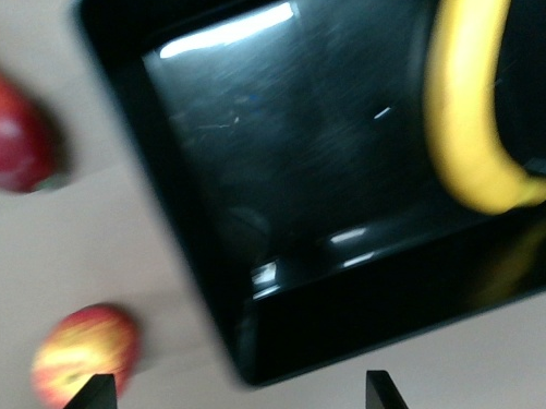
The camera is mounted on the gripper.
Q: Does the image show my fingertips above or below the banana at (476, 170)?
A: In the image, the fingertips are below the banana at (476, 170).
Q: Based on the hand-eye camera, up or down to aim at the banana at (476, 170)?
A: In the picture, up.
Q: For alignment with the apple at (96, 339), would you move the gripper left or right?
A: Left, no doubt.
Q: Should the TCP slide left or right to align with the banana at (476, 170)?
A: Should be right.
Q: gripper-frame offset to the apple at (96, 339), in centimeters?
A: It's 11.7 centimeters left, 3.6 centimeters down and 13.9 centimeters forward.
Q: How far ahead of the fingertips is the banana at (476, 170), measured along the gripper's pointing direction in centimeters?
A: 14.2 centimeters in the pointing direction.
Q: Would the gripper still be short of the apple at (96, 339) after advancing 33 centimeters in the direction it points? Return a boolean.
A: false
